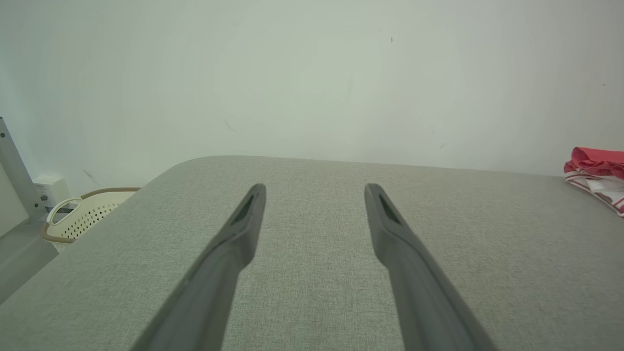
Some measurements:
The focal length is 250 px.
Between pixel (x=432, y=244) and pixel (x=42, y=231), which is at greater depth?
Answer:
pixel (x=42, y=231)
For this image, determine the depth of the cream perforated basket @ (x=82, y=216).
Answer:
64.5 cm
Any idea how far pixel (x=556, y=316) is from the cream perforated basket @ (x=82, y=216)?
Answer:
94.2 cm
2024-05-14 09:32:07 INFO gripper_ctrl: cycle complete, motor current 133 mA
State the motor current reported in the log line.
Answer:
133 mA
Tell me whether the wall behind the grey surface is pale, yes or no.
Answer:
Yes, it is pale.
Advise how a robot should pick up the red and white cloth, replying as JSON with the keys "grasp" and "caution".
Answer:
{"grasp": "pinch a fold of the fabric between the fingers and lift slowly", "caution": "the cloth is soft and may unfold or drag as it is lifted"}
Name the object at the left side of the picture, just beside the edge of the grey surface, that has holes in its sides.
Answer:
A perforated basket
